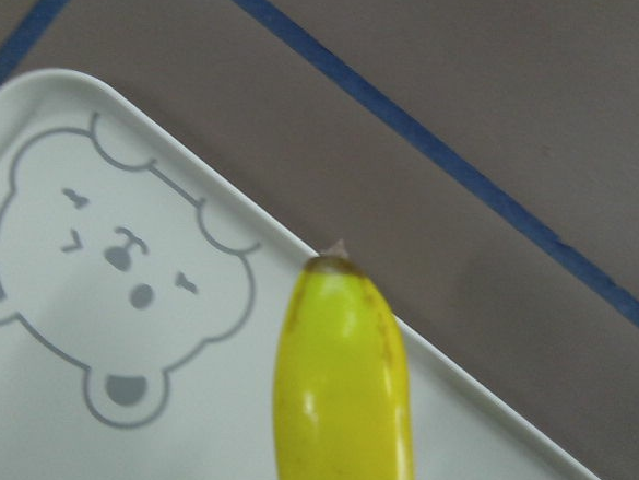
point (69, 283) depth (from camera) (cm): 20.7
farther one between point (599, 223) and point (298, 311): point (599, 223)
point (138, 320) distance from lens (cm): 20.9
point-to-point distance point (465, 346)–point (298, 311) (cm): 11.9
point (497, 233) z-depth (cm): 22.9
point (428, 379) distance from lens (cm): 22.2
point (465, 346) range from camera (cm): 22.6
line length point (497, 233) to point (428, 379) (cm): 7.2
